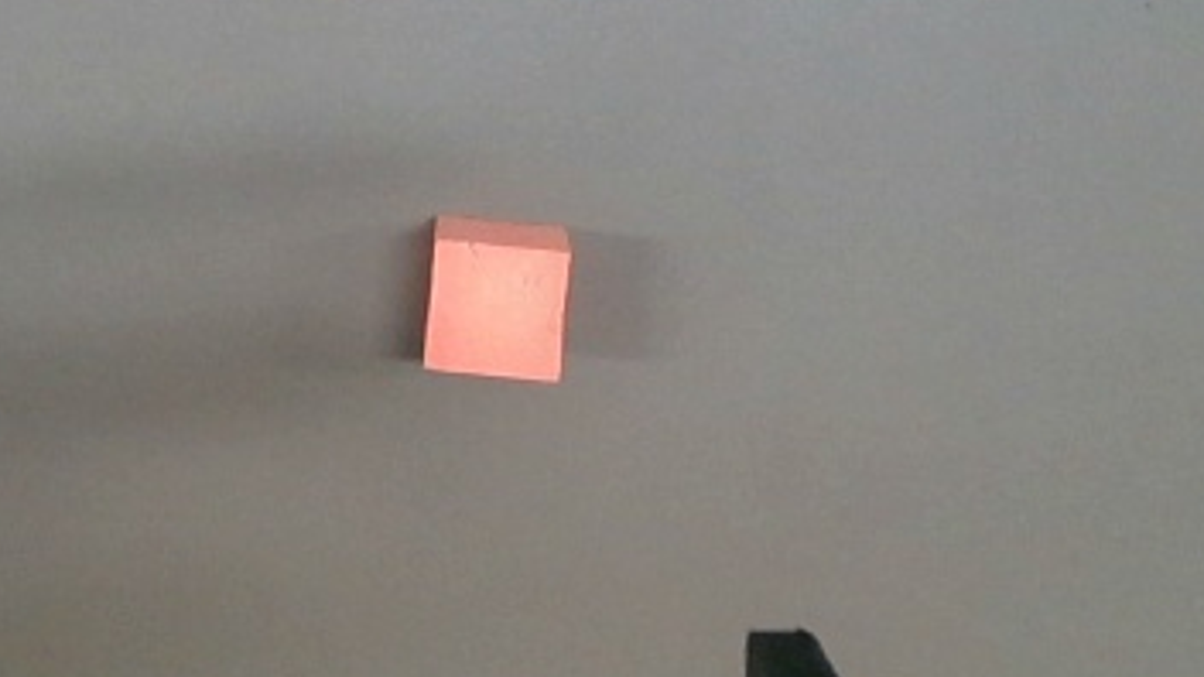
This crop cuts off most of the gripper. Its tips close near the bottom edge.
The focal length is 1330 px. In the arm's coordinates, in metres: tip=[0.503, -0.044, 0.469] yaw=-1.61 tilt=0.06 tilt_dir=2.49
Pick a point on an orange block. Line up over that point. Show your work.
Orange block: pixel (494, 323)
Where the gripper would land: (451, 129)
Error right in the picture ≈ 0.020 m
Error up in the picture ≈ -0.079 m
Picture right, in the arm's axes = (cos(yaw), sin(yaw)) = (cos(-1.61), sin(-1.61)) = (-0.039, -0.999)
Picture up, in the arm's axes = (-sin(yaw), cos(yaw)) = (0.999, -0.039)
Move = error right · picture right + error up · picture up = 0.020 · (-0.039, -0.999) + (-0.079) · (0.999, -0.039) = (-0.080, -0.017) m
Target = tip + move = (0.503, -0.044) + (-0.080, -0.017) = (0.423, -0.061) m
Length of the move = √((-0.080)² + (-0.017)²) = 0.082 m
Lined up before moving (within 0.02 m)? 0.082 ≥ 0.02, so no
